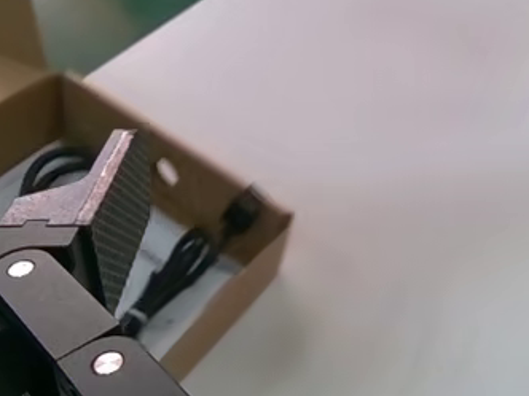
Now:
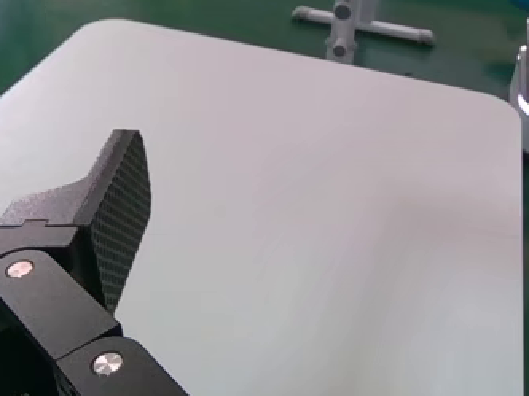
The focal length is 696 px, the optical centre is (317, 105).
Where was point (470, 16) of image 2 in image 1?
out of view
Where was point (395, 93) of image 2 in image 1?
out of view
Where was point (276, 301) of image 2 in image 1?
out of view
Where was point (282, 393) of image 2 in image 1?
out of view
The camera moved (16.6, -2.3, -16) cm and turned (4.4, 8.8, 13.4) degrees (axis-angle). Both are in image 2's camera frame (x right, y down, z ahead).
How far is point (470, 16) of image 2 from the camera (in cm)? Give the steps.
Same point in image 1: out of view, so can't triangulate
Depth by eye: about 281.3 cm
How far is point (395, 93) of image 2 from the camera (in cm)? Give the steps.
Same point in image 1: out of view, so can't triangulate
Depth by eye: about 87.9 cm
